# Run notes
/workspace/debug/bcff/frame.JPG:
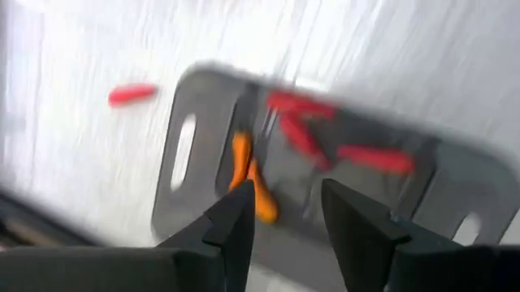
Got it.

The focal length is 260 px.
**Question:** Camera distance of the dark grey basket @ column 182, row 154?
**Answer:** 26 cm

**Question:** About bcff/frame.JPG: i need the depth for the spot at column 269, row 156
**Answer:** 24 cm

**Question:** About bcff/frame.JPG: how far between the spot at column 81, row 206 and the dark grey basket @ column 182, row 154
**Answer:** 16 cm

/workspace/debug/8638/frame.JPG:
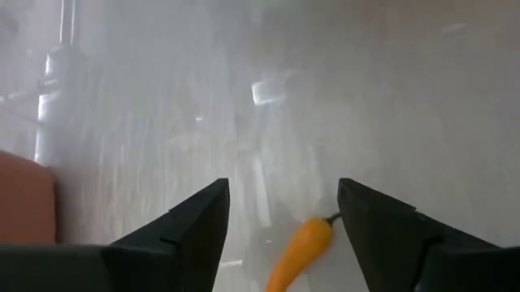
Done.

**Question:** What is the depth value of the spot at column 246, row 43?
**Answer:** 19 cm

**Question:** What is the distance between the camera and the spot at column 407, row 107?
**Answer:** 15 cm

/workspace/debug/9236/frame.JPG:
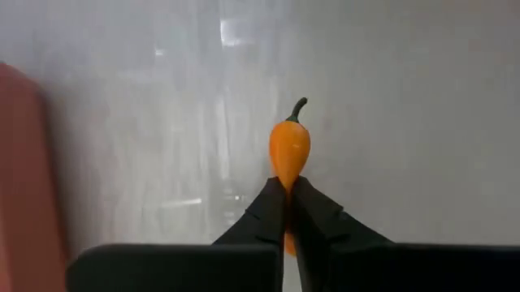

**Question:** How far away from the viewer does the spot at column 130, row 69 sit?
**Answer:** 17 cm

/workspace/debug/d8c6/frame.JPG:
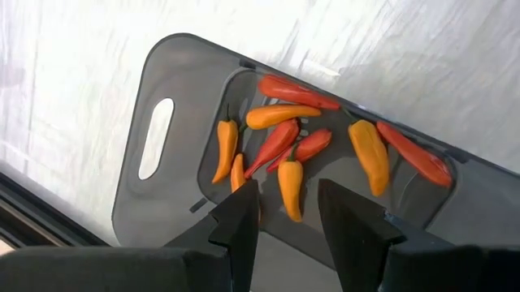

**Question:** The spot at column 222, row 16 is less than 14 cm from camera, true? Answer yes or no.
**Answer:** No

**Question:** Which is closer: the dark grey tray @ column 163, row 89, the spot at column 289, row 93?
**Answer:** The spot at column 289, row 93

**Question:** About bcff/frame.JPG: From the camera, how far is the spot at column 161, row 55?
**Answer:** 25 cm

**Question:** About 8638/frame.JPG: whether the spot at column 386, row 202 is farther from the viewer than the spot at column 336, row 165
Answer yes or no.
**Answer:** No

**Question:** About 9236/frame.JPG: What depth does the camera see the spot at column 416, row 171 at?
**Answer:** 15 cm

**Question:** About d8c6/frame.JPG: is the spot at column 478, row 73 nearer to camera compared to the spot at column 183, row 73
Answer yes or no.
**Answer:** Yes

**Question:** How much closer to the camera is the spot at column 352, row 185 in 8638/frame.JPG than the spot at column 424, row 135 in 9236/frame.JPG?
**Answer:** 6 cm

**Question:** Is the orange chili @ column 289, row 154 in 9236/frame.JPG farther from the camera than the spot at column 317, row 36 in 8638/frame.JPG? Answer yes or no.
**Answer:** No

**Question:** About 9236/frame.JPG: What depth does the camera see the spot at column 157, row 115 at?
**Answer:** 17 cm

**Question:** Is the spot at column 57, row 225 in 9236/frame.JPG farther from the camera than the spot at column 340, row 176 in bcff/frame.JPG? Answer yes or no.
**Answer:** No

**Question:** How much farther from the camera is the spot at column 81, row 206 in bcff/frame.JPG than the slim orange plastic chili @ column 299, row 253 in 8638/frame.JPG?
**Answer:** 18 cm

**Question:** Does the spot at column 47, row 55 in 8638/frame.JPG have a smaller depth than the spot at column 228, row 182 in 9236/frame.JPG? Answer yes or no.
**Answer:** No

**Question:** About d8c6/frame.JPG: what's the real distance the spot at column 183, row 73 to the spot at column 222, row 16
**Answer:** 5 cm

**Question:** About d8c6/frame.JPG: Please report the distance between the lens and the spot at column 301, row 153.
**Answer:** 19 cm

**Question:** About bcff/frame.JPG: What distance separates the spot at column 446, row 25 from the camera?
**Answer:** 18 cm

